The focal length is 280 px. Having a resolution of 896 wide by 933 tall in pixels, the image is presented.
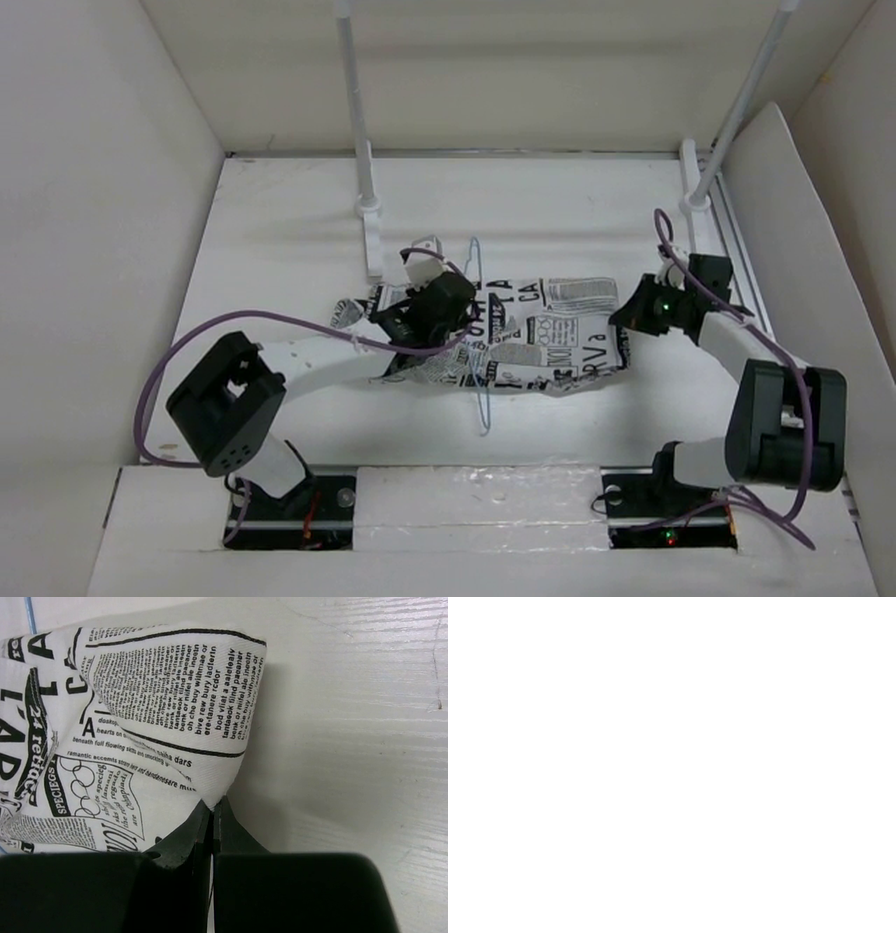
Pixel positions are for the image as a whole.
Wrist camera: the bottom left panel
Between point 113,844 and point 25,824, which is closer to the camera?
point 113,844

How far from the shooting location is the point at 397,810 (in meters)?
0.14

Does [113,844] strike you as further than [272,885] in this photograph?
Yes

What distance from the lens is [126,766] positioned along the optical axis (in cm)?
18.0

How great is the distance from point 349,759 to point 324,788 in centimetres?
2.2

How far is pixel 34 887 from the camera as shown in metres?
0.03

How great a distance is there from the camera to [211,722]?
4.89 inches

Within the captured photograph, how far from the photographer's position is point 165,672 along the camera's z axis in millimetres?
131

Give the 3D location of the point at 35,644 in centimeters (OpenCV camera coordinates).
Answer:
(-15.8, -10.2, 22.8)

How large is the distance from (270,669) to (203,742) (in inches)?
2.57

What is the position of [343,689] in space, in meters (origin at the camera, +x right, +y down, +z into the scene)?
(0.060, -0.040, 0.141)

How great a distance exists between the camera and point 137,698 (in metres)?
0.14

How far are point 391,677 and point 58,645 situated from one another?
8.89 inches

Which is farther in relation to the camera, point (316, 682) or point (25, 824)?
point (25, 824)

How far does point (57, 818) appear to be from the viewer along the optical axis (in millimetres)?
229

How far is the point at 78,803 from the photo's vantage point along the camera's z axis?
0.21 m

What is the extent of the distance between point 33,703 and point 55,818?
104mm
